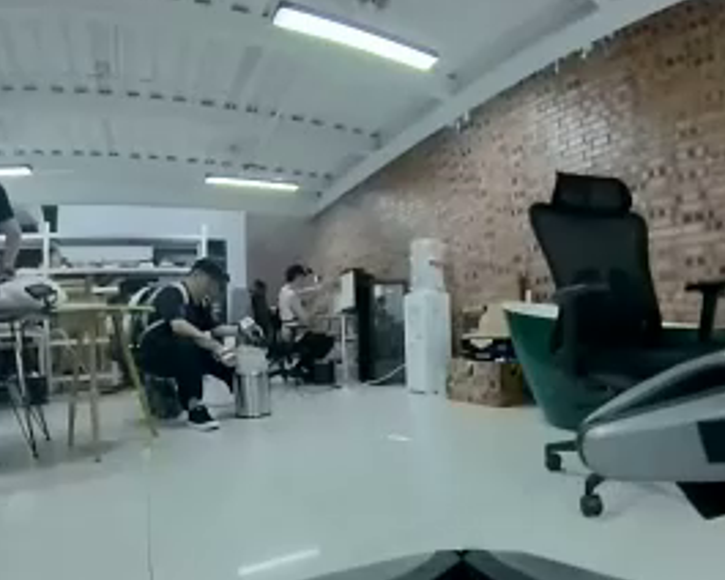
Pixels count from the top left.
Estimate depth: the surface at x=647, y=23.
2.03 m
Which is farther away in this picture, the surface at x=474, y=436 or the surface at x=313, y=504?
the surface at x=474, y=436
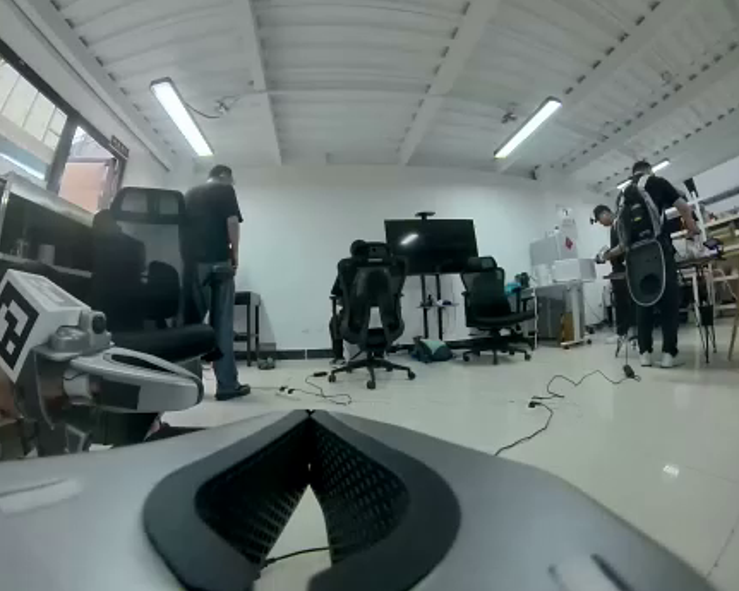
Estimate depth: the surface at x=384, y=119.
2.92 m
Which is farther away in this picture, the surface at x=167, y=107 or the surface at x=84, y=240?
the surface at x=167, y=107
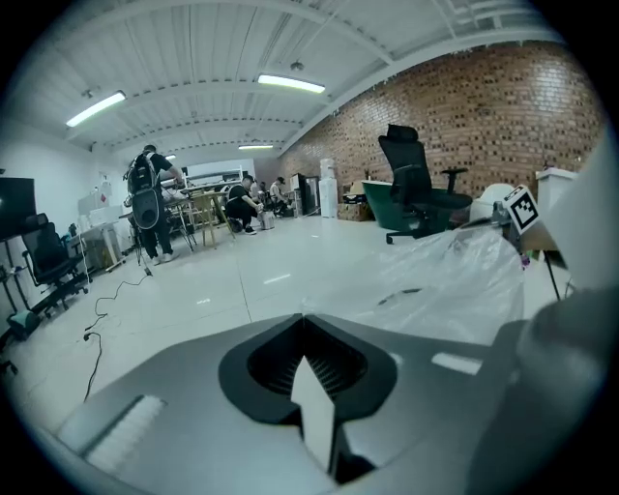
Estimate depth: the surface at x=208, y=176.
4.31 m
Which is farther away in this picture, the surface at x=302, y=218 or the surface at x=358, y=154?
the surface at x=302, y=218
